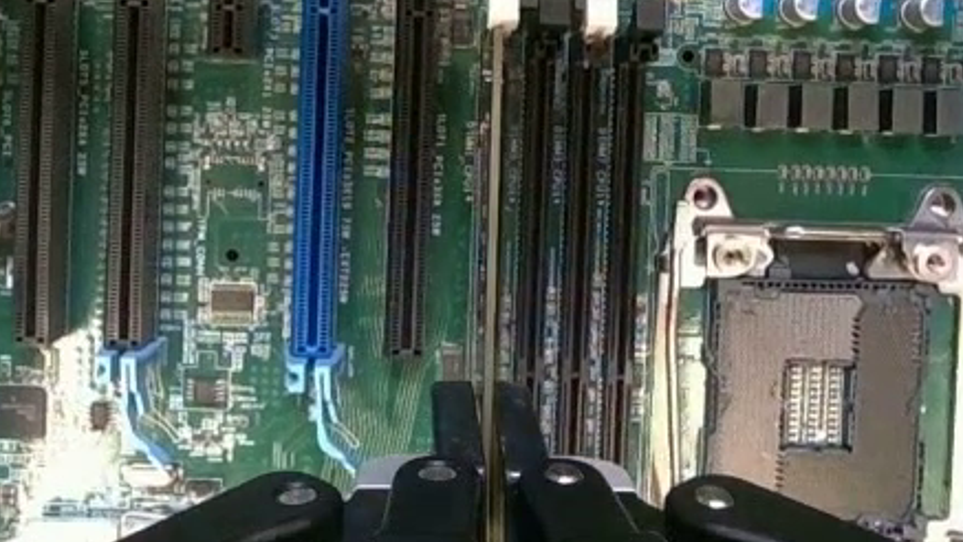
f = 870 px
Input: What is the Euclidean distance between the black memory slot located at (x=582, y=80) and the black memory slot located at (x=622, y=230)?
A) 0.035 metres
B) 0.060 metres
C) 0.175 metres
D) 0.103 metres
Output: A
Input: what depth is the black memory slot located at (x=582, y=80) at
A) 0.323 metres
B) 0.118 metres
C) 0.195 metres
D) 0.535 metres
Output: C
